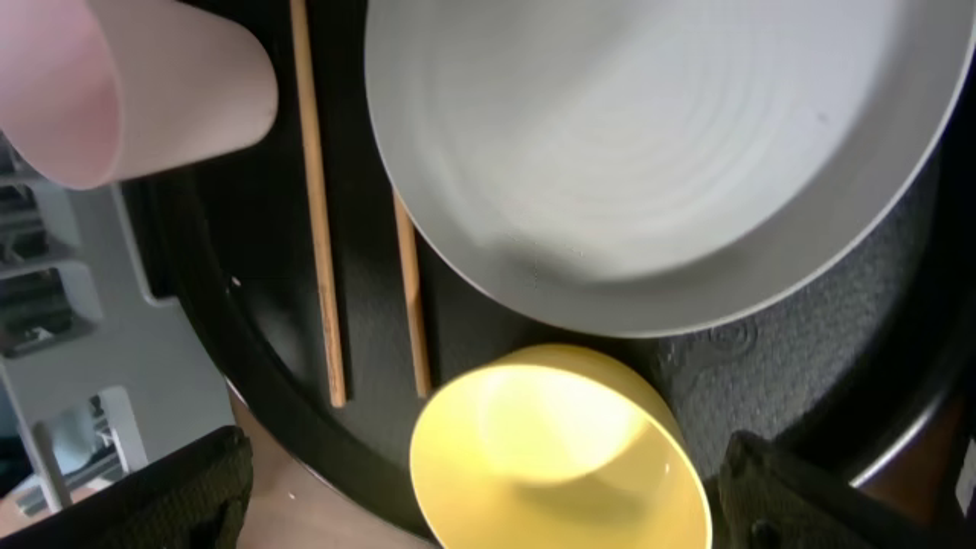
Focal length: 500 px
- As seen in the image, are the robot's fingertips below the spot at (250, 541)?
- no
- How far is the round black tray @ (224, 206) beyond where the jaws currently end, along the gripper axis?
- around 19.0 centimeters
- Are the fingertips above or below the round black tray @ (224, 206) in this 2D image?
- below
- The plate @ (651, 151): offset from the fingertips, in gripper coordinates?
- right 6.1 centimeters; up 3.7 centimeters; forward 11.1 centimeters
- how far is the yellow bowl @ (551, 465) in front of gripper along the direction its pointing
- around 10.6 centimeters
